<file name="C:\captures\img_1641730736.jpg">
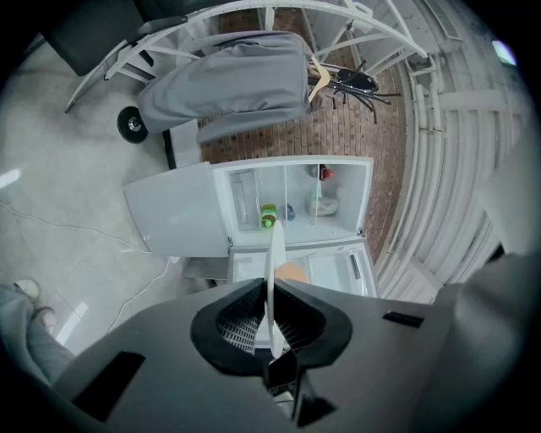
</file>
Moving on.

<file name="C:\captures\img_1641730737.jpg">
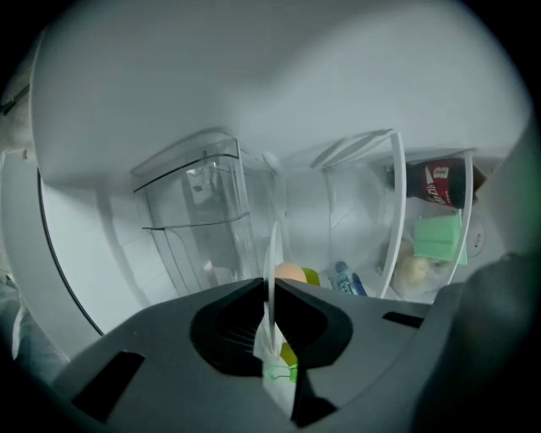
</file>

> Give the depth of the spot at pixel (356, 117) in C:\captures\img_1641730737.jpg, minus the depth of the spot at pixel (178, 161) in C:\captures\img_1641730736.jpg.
-0.893 meters.
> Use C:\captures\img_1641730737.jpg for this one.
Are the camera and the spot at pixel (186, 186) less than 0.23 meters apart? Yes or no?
Yes.
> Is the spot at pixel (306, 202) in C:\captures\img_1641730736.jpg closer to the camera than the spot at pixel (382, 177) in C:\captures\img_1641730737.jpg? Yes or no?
No.
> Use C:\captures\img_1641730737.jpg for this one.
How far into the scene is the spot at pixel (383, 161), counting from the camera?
0.279 meters.
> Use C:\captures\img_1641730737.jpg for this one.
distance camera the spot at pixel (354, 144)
0.141 meters.
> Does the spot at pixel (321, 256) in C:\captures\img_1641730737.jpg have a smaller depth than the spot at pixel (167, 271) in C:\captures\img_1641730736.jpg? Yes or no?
Yes.
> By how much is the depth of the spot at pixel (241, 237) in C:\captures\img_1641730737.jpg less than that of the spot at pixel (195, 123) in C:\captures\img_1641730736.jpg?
0.733 meters.
